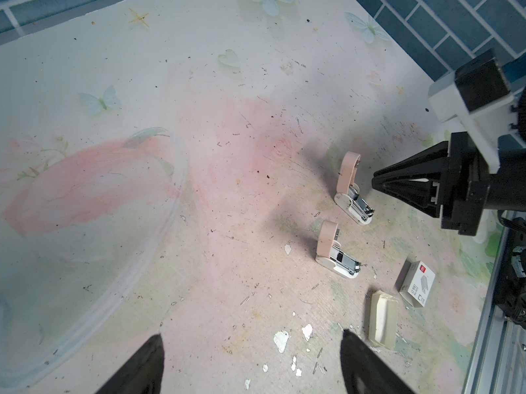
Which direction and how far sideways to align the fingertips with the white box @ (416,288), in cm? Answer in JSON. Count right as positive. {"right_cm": 23.6}
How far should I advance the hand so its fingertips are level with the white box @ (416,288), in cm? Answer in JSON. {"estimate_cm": 17.2}
